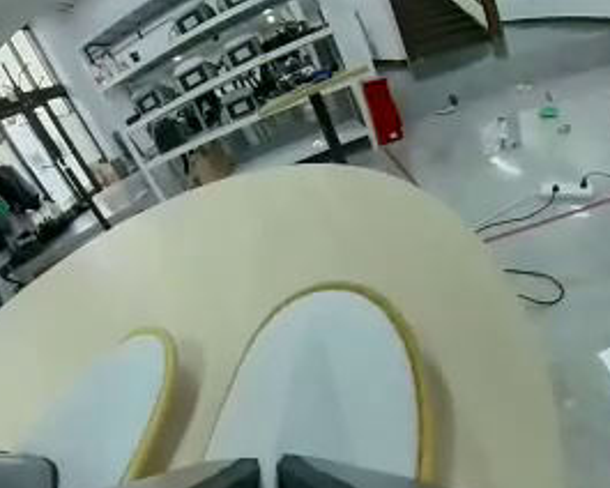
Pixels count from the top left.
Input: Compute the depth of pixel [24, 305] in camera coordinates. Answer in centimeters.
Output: 60.4 cm.
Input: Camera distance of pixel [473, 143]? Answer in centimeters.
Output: 234.1 cm.
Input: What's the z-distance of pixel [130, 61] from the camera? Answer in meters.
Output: 2.888 m.
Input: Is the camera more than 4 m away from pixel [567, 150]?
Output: No.
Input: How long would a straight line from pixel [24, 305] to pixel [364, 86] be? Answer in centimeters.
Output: 273.9 cm.
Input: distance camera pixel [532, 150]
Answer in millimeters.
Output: 1988 mm.
